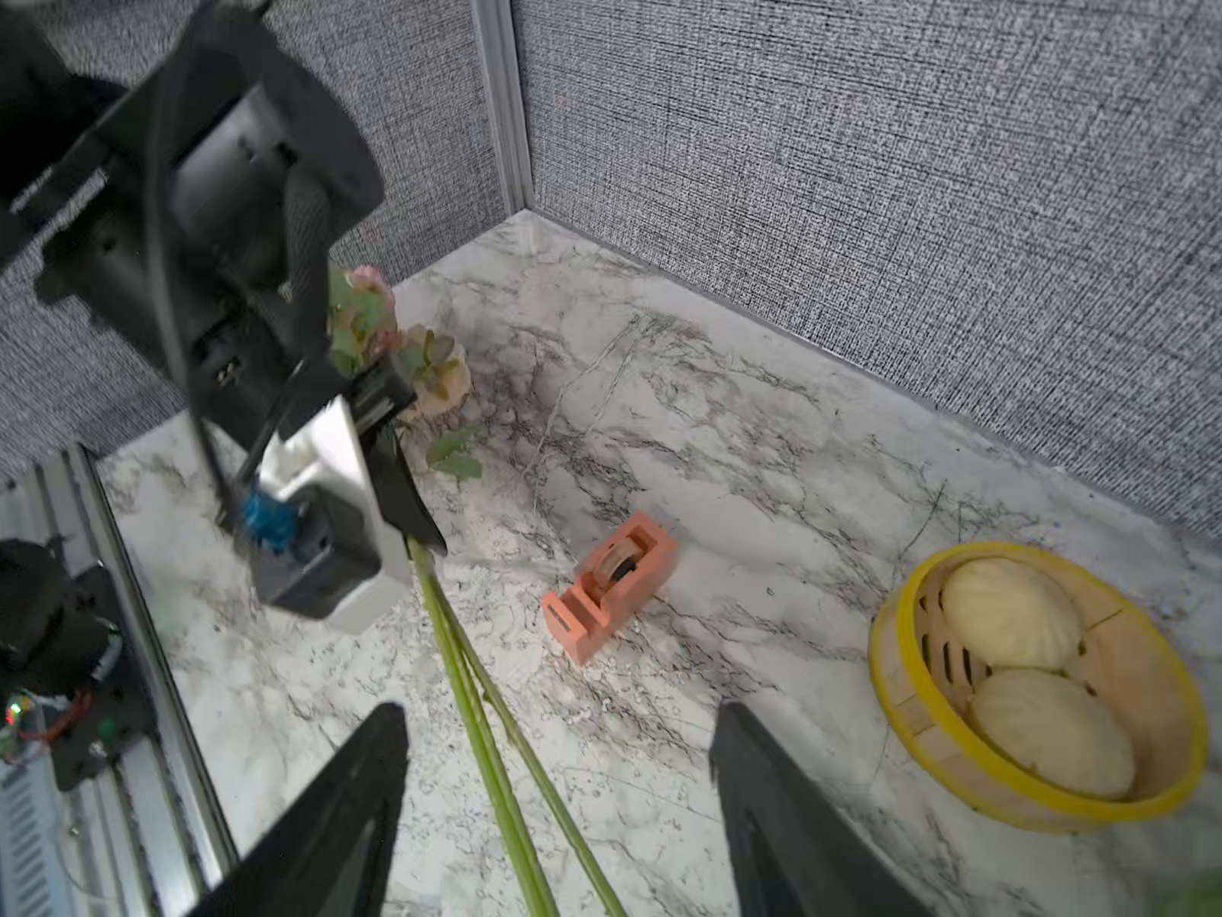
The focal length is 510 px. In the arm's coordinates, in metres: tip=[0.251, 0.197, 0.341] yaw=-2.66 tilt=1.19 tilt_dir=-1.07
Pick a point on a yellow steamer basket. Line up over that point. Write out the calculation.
Yellow steamer basket: pixel (879, 659)
Where the gripper would land: (598, 878)
Error right in the picture ~ 0.220 m
Error up in the picture ~ 0.121 m
Picture right, in the arm's axes = (cos(yaw), sin(yaw)) = (cos(-2.66), sin(-2.66)) = (-0.886, -0.463)
Picture up, in the arm's axes = (-sin(yaw), cos(yaw)) = (0.463, -0.886)
Move = error right * picture right + error up * picture up = 0.220 * (-0.886, -0.463) + 0.121 * (0.463, -0.886) = (-0.139, -0.209) m
New position = tip + move = (0.251, 0.197) + (-0.139, -0.209) = (0.112, -0.012) m
Distance to move = sqrt((-0.139)**2 + (-0.209)**2) = 0.251 m
Lined up already (within 0.02 m)? 0.251 >= 0.02, so no
